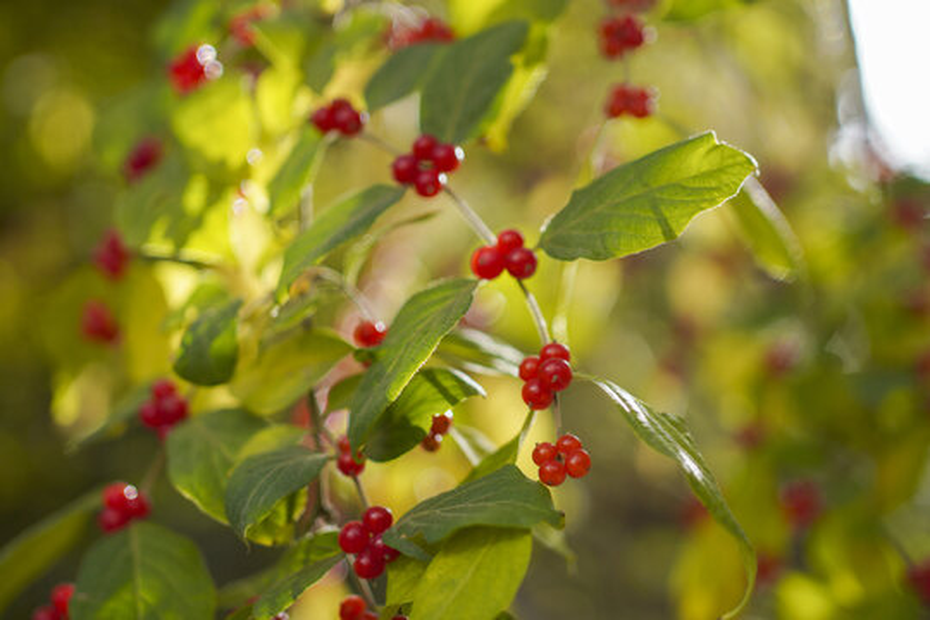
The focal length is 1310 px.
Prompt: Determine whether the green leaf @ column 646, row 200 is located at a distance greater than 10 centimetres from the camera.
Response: yes

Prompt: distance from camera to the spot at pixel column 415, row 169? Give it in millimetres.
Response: 334 millimetres

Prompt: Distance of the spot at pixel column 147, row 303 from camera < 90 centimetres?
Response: yes

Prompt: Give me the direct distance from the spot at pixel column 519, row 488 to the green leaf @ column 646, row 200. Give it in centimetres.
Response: 7.1 centimetres

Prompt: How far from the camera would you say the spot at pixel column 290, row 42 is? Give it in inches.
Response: 15.2 inches

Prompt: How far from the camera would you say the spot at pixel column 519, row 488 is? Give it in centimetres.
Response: 26.8 centimetres

